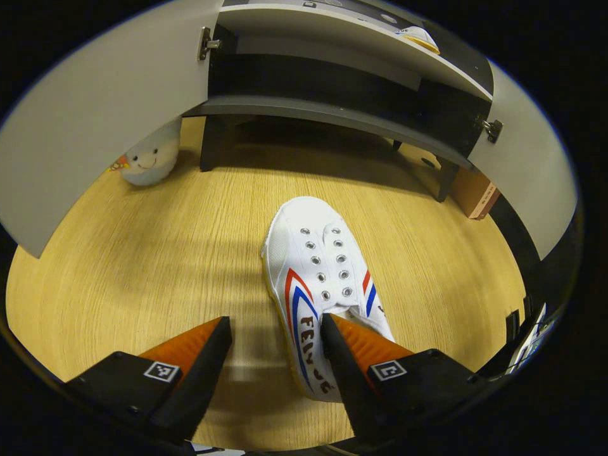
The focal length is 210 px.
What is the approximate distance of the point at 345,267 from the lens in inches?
7.21

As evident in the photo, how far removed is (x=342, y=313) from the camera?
167 mm

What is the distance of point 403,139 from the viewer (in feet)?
0.858

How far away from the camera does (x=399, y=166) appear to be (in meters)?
0.460

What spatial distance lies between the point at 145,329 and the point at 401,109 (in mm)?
655

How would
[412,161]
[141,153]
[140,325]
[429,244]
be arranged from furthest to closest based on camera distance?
[412,161]
[429,244]
[141,153]
[140,325]

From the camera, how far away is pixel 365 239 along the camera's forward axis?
26.3cm

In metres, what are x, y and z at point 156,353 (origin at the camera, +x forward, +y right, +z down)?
(0.071, -0.081, 0.083)

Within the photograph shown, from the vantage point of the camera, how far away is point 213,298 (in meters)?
0.167

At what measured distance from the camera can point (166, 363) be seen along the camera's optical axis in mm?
64

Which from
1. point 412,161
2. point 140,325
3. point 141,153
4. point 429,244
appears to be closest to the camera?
point 140,325

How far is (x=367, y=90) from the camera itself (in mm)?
345

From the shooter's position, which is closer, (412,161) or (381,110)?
(381,110)

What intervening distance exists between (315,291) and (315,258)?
0.036 m

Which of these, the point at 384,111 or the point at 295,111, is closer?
the point at 295,111

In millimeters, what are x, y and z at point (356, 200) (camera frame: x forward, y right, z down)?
(315, 85, -50)

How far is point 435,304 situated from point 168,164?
45.4 cm

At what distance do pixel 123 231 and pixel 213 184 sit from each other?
15.2cm

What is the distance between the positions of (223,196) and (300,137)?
0.934ft

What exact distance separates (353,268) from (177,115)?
248 mm

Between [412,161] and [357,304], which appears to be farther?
[412,161]

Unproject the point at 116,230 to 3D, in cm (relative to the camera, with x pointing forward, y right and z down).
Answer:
(17.9, -24.1, 0.3)

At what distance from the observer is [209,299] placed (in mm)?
166
